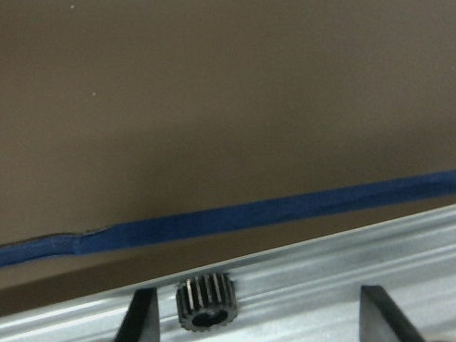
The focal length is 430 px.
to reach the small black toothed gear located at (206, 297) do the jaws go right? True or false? false
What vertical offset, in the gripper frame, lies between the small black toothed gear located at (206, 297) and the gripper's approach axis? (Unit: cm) up: 0.6 centimeters
